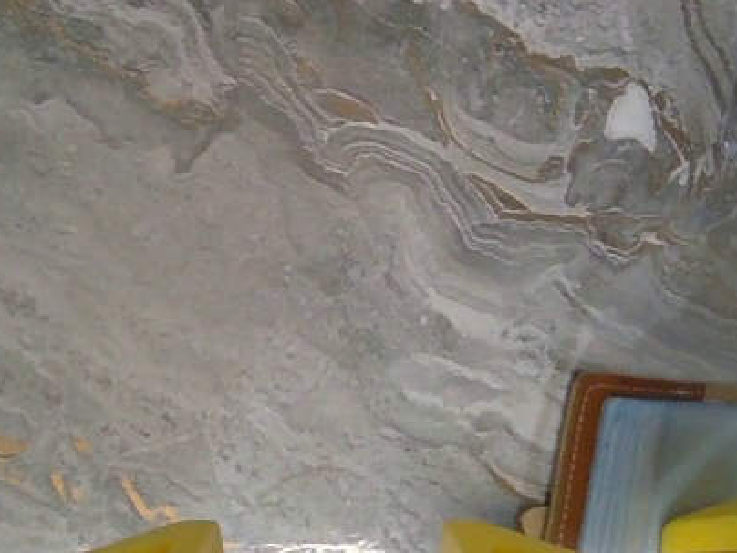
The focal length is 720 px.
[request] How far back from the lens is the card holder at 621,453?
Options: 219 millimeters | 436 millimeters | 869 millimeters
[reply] 219 millimeters
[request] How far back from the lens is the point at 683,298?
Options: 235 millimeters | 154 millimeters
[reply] 235 millimeters
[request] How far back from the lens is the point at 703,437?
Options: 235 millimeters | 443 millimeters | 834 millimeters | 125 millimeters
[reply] 235 millimeters
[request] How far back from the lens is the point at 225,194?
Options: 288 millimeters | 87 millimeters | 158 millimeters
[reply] 158 millimeters
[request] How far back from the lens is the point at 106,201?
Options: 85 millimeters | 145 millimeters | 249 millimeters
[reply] 145 millimeters
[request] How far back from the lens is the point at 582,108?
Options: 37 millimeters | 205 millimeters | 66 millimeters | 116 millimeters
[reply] 205 millimeters
